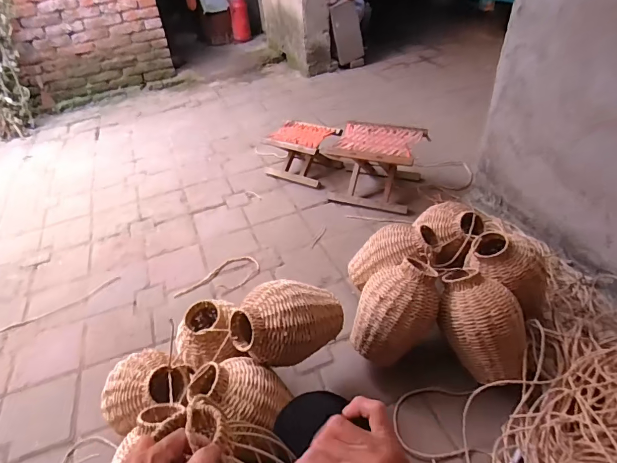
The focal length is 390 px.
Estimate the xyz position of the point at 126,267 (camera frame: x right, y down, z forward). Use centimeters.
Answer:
(-67.9, 13.4, 141.9)

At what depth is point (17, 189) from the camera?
6.378 feet

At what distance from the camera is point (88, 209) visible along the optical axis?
1.714 metres

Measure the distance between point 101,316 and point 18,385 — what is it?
0.280 m

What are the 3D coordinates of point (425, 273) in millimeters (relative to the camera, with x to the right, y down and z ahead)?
(278, 102, 963)

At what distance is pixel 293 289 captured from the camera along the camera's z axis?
82.2 cm

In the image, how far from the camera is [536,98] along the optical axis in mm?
1219

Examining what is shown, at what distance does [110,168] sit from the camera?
6.625ft

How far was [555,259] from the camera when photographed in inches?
51.80

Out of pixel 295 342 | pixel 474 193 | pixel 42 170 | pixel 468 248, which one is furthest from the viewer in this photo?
pixel 42 170

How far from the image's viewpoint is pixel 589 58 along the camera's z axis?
1.047m

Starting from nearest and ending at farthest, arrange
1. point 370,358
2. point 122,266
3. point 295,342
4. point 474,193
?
point 295,342
point 370,358
point 122,266
point 474,193

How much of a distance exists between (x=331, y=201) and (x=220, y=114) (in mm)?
1209

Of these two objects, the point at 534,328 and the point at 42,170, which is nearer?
the point at 534,328

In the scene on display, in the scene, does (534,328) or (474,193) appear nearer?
(534,328)

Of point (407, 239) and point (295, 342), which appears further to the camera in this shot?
point (407, 239)

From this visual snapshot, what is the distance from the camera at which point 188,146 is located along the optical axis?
7.080 ft

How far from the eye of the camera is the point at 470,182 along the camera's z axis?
164.9cm

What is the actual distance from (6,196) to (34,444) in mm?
1510

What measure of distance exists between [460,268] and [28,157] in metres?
2.422

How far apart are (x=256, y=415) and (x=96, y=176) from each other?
1.735 meters

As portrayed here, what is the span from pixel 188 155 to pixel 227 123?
40.2cm

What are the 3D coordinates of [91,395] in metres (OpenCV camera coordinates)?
(-0.572, 0.431, 0.995)
